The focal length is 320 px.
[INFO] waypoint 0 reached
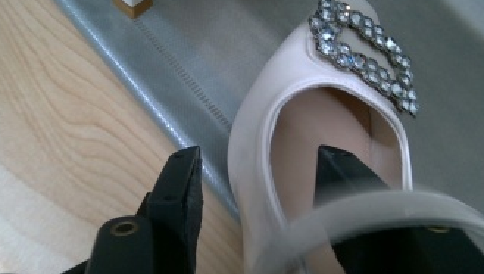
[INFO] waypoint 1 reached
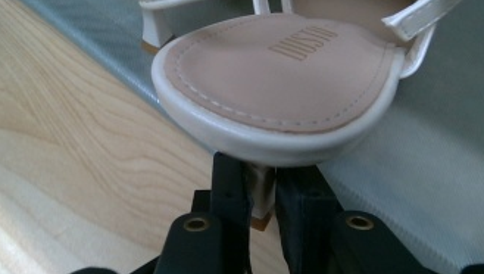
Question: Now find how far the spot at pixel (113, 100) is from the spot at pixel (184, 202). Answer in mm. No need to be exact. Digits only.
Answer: 73

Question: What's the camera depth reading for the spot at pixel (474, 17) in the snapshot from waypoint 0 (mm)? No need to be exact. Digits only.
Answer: 231

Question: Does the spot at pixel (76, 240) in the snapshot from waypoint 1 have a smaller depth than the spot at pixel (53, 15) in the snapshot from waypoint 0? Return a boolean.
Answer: True

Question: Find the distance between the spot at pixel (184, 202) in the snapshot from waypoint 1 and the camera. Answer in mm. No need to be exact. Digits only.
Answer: 148

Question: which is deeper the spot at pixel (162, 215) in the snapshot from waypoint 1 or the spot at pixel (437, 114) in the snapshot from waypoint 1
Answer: spot at pixel (437, 114) in the snapshot from waypoint 1

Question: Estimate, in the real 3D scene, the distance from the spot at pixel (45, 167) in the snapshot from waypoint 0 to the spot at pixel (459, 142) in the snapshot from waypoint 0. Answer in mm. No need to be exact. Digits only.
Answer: 223

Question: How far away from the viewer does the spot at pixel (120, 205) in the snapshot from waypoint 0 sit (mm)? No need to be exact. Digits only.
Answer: 140

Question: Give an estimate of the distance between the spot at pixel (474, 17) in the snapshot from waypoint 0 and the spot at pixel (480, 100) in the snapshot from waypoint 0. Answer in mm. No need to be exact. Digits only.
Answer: 67

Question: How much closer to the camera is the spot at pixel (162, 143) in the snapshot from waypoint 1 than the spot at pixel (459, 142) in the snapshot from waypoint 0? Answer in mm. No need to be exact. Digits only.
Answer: 29

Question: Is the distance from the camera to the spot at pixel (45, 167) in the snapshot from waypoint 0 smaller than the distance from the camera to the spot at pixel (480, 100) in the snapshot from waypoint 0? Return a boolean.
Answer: True

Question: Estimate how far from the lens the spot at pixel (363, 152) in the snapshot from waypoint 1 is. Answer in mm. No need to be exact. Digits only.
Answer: 158

